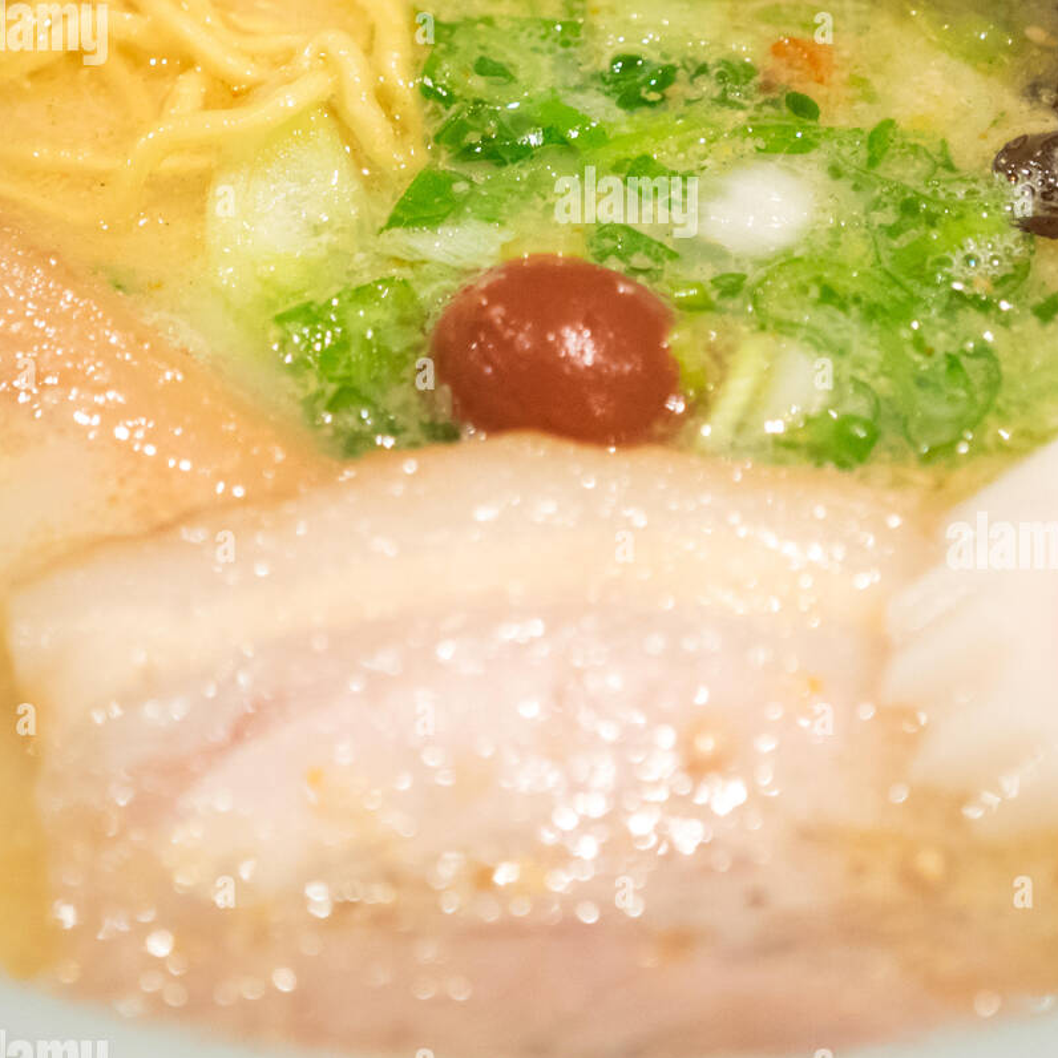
Kindly provide the distance between the red pickled plum at (560,352) and the sliced pork belly at (477,755). Tell me briefly. -> Looks like 0.033 meters.
Is the distance from the camera to point (794,775) greater than the distance to point (415,153)? Reply YES or NO. -> NO
Quick one: depth of the red pickled plum at (560,352)? Tell me briefly. -> That's 0.187 meters.
